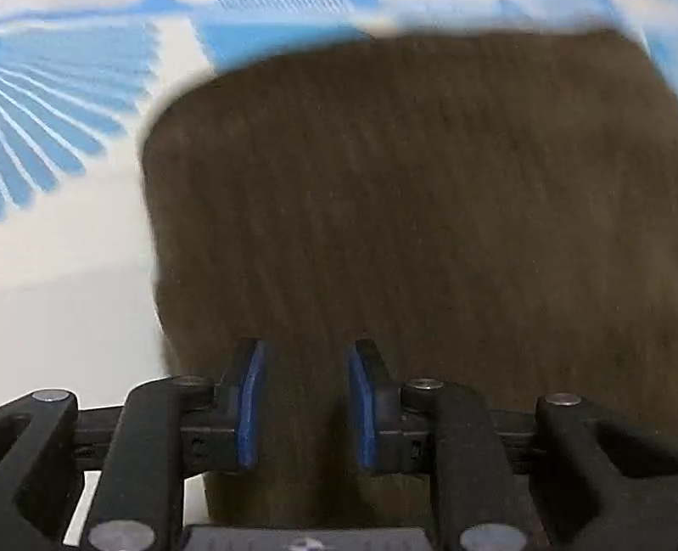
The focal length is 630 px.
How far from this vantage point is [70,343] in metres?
0.230

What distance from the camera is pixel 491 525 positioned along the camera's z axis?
68 millimetres

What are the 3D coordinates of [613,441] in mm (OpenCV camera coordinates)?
(42, 26, 90)

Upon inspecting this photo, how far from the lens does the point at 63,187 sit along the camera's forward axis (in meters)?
0.270

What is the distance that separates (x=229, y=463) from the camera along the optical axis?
100 mm

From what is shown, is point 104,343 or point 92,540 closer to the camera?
point 92,540

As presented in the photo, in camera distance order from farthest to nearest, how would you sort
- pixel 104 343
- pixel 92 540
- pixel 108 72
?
1. pixel 108 72
2. pixel 104 343
3. pixel 92 540

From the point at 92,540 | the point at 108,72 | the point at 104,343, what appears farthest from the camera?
the point at 108,72

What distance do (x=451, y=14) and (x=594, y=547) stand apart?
0.446 metres

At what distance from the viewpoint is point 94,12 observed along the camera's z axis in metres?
0.346

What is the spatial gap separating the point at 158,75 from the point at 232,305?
18.1cm

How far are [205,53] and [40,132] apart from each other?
11.1cm

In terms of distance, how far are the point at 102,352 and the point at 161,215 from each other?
59 mm

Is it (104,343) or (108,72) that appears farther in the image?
(108,72)

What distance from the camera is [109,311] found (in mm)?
243

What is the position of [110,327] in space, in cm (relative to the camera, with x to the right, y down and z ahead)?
(-8.9, 2.2, 23.8)

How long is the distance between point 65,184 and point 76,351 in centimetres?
8.6

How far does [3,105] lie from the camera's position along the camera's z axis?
0.939ft

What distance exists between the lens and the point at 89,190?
0.273 metres

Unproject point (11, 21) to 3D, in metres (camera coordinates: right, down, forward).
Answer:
(-0.197, -0.149, 0.323)

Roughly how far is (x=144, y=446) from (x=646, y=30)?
606 millimetres

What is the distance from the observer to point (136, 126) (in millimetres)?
301
